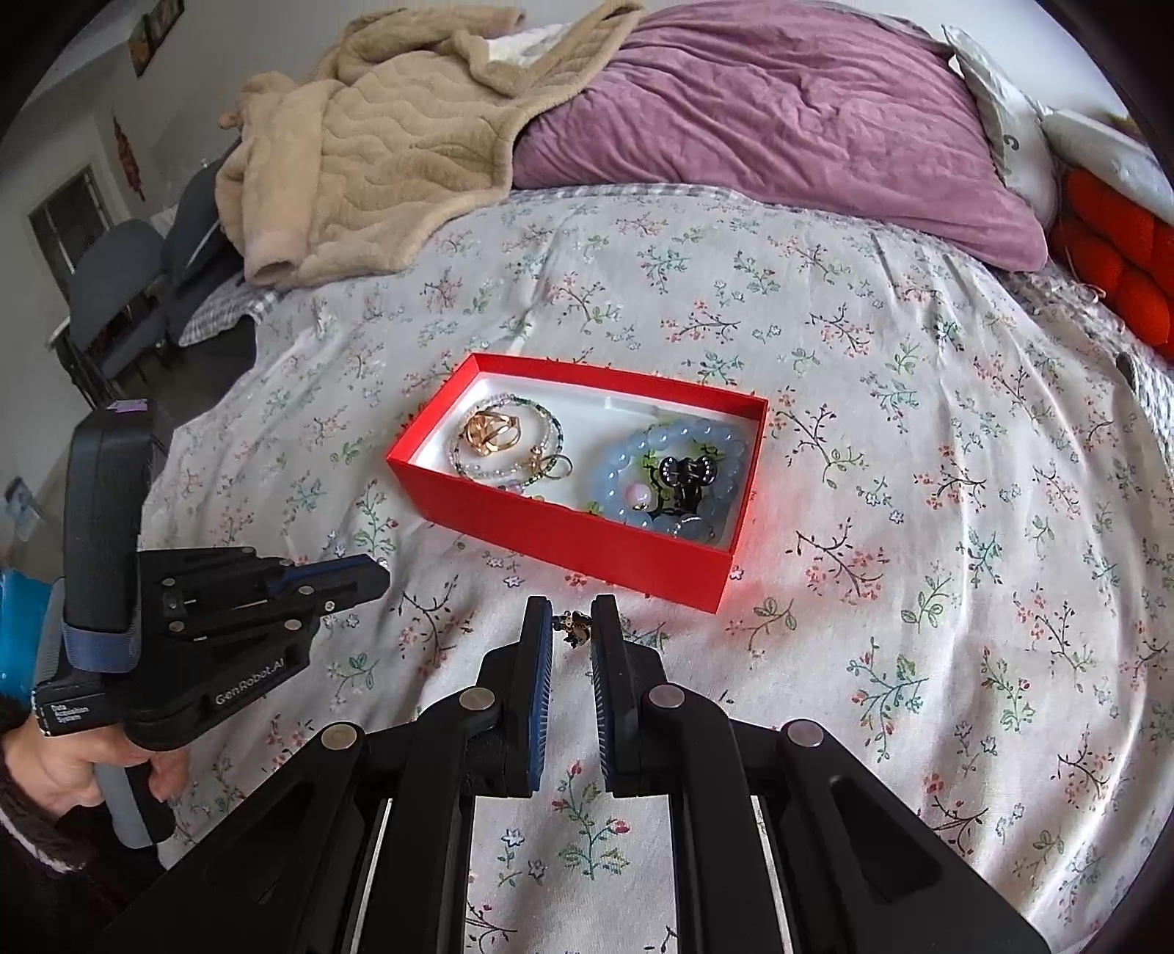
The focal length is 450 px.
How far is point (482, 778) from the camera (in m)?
0.06
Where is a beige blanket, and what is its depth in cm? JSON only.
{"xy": [348, 166], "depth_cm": 58.3}
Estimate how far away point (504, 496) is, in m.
0.20
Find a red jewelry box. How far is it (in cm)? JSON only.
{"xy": [646, 561], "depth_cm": 19.1}
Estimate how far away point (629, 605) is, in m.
0.22
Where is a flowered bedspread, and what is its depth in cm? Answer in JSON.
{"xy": [952, 581], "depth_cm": 17.4}
